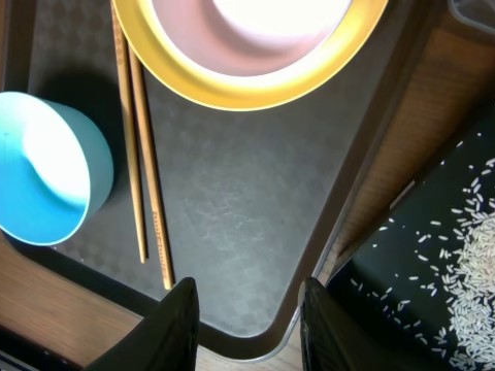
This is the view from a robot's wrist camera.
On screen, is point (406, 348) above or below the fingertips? In the picture, point (406, 348) is below the fingertips.
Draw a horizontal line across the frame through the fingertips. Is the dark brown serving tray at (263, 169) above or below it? In the frame, the dark brown serving tray at (263, 169) is above the fingertips.
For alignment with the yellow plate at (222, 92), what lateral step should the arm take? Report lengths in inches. Roughly 0.7 in to the left for the yellow plate at (222, 92).
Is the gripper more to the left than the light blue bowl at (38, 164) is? no
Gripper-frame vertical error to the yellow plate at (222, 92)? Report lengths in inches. In the tool frame, the vertical correction needed to align with the yellow plate at (222, 92) is 1.3 in up.
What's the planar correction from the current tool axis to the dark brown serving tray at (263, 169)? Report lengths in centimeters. In gripper coordinates, pointing the fingers straight at the dark brown serving tray at (263, 169) calls for a shift of 1.3 cm to the right and 2.4 cm down.
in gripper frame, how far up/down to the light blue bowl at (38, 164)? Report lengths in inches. The TCP, moving up or down in the gripper frame to center on the light blue bowl at (38, 164), needs to go 1.6 in down.
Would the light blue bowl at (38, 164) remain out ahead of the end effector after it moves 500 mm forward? no
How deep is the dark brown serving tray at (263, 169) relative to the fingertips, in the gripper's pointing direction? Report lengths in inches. Roughly 6.4 in ahead of the tips.
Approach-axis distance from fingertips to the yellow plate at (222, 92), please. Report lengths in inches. 6.7 in ahead.
